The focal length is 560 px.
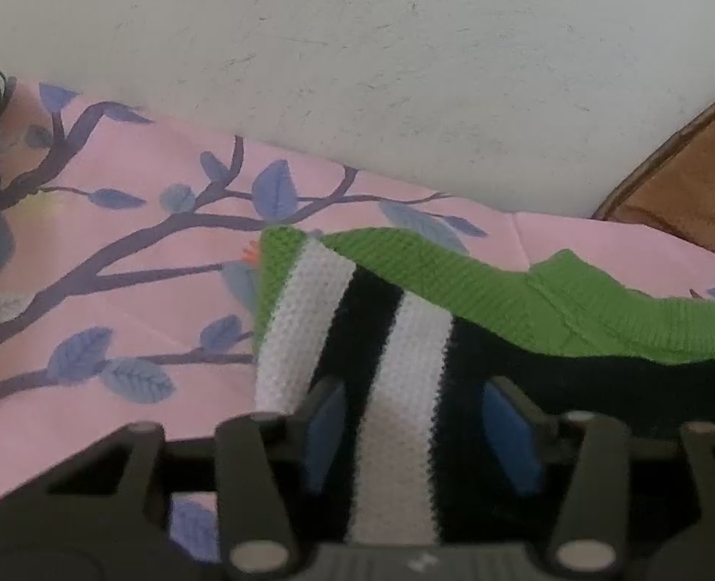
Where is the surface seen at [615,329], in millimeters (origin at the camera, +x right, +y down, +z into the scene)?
(113, 18, 224)

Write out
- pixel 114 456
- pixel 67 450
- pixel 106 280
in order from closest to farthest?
1. pixel 114 456
2. pixel 67 450
3. pixel 106 280

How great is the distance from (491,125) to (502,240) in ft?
0.234

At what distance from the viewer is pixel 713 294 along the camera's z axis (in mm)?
313

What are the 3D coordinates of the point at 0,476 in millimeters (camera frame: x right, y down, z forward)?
(-96, 50, 118)

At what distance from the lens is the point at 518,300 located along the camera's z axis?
22.7cm

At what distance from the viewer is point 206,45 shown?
268 mm

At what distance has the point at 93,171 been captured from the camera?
235mm

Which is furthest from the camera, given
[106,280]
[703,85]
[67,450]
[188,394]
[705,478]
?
[703,85]

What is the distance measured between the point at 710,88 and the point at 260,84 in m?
0.294

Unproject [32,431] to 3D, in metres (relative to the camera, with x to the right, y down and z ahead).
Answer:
(-0.092, 0.040, 0.132)

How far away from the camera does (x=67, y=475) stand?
0.078 metres

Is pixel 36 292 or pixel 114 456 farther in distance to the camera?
pixel 36 292

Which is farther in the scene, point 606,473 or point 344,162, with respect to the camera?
point 344,162

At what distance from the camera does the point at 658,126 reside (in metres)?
0.318

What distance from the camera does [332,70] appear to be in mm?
285

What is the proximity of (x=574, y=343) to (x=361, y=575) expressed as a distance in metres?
0.181

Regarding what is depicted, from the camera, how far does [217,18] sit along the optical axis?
0.259 metres

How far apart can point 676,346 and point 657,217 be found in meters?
0.169

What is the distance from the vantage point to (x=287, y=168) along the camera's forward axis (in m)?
0.291

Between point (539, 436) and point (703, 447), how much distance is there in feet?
0.103

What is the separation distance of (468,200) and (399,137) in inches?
2.27
